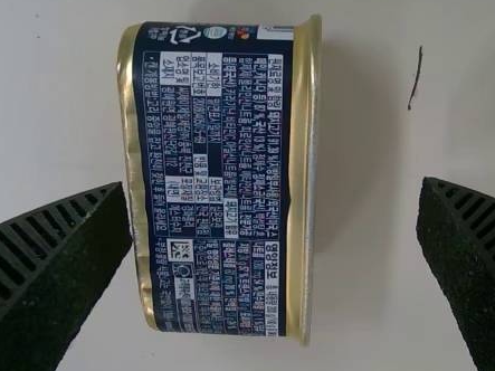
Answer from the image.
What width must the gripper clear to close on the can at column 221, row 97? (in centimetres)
Roughly 4.9 cm.
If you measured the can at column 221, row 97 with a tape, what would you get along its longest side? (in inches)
Around 3.4 in, longest side.
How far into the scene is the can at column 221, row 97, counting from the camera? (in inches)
I'd say 4.3 in.
